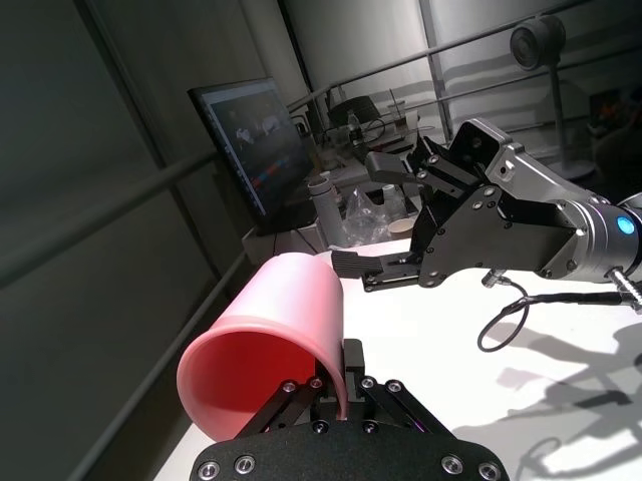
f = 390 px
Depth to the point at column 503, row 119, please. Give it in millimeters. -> 2964 millimeters.
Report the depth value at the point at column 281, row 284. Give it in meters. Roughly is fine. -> 0.17 meters.
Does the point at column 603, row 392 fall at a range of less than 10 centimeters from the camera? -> No.
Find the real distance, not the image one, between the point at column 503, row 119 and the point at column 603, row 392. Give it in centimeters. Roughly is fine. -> 305 centimeters.
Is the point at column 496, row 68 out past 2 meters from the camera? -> Yes.
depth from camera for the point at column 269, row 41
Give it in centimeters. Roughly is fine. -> 270 centimeters.
